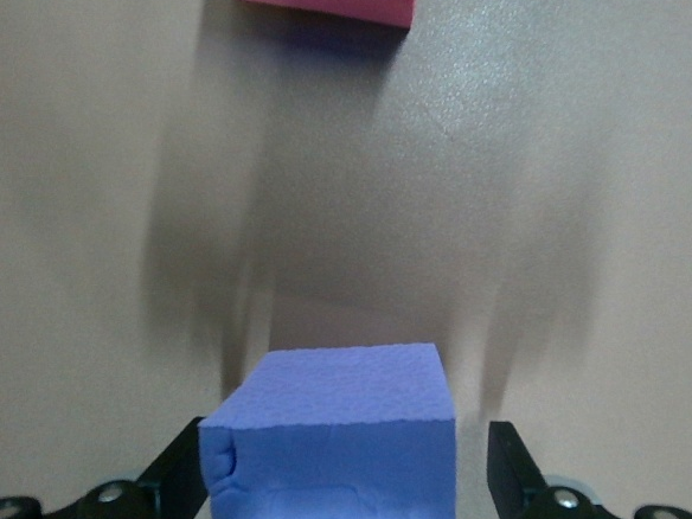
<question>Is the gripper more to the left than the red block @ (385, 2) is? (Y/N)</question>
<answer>Y</answer>
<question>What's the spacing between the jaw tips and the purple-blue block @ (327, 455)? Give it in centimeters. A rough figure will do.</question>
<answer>6</answer>
